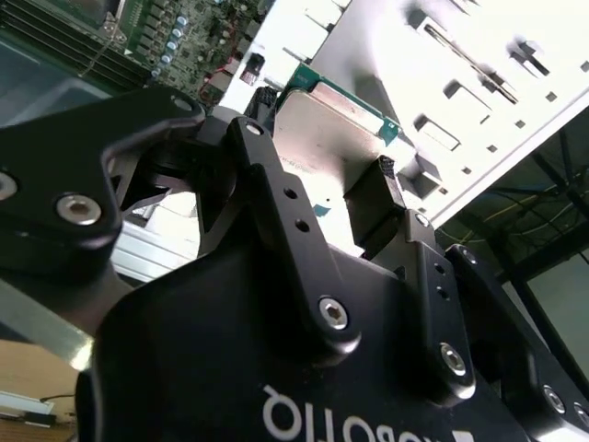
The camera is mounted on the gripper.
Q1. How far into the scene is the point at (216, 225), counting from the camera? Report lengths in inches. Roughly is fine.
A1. 4 inches

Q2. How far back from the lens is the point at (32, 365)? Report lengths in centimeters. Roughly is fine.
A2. 108 centimeters

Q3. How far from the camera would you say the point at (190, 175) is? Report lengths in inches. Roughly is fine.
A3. 4 inches

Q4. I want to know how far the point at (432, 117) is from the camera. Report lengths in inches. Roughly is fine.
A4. 17 inches

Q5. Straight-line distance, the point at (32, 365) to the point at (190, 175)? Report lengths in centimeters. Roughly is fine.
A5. 130 centimeters

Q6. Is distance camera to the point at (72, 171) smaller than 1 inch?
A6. no

